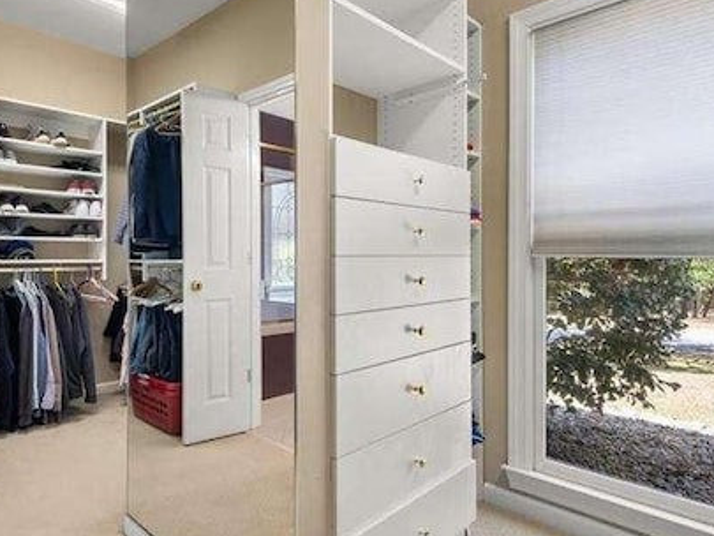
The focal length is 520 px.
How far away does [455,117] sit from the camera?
2.17 meters

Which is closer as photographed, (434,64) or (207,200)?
(207,200)

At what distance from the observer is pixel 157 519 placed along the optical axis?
1.80m

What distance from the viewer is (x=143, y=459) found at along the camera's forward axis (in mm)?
1886

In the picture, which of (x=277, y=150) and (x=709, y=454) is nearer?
(x=277, y=150)

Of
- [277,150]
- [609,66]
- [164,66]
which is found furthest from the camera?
[609,66]

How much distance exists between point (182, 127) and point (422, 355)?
43.6 inches

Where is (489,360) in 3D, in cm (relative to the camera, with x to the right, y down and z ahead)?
(58, 43, 248)

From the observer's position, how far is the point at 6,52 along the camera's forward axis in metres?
3.43

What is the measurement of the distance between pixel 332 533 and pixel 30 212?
3.13 meters

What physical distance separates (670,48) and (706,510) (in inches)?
65.2

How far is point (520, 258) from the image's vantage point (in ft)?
7.80

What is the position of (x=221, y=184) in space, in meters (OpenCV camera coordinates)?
(-0.42, -0.26, 1.58)

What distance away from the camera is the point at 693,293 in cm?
216

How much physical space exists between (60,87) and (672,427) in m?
4.24

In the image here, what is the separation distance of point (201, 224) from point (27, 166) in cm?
247

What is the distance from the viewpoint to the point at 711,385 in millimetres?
2144

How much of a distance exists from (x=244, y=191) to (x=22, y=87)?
3.04 metres

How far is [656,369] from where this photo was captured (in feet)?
7.43

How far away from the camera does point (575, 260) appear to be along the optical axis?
2.37 meters

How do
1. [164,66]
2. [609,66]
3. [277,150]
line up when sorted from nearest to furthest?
[277,150] < [164,66] < [609,66]

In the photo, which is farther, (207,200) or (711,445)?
(711,445)

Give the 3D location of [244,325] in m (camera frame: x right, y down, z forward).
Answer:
(-0.34, 0.17, 1.51)
